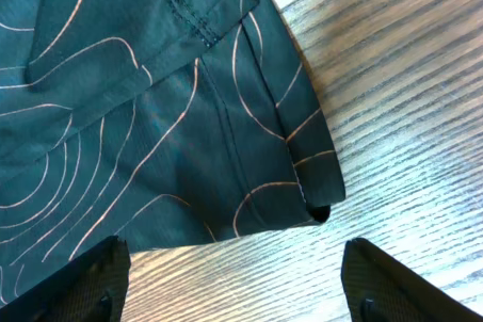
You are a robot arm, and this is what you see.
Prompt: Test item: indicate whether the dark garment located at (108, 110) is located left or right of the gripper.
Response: left

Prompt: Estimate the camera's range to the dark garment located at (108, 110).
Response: 5.5 inches

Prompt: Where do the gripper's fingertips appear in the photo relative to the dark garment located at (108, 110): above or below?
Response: below

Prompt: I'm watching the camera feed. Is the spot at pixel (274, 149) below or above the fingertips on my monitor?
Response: above

